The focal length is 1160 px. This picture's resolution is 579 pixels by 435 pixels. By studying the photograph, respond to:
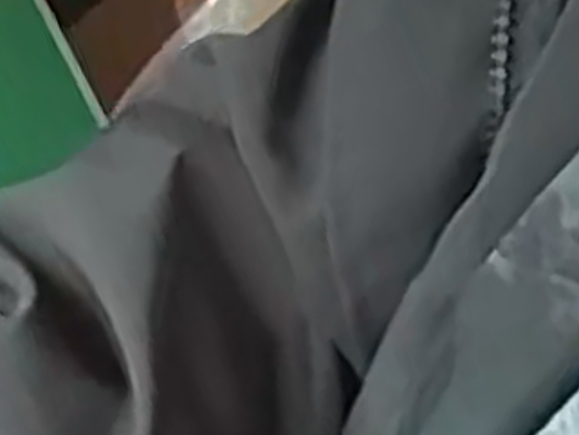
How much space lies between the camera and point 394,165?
275 millimetres

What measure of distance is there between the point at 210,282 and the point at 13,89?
38.8cm

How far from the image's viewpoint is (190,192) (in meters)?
0.295

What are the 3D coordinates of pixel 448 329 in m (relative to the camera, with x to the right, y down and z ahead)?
(0.033, 0.024, 0.253)

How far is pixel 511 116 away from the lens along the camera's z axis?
25.1 cm

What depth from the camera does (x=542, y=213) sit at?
23.4cm

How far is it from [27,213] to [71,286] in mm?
24

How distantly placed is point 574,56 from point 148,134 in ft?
0.373

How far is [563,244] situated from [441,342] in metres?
0.039

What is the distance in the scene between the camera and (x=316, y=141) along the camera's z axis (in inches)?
11.34

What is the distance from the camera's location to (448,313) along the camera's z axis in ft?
0.829

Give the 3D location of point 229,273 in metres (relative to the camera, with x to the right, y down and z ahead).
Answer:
(-0.016, 0.015, 0.309)

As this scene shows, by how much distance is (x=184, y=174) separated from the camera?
29.3 cm

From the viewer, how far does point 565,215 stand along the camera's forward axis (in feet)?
0.750

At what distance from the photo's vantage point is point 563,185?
0.753 feet

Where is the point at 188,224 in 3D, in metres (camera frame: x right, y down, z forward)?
(-0.026, 0.002, 0.298)

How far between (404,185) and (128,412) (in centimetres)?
8.3

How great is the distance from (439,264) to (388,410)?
0.040 m
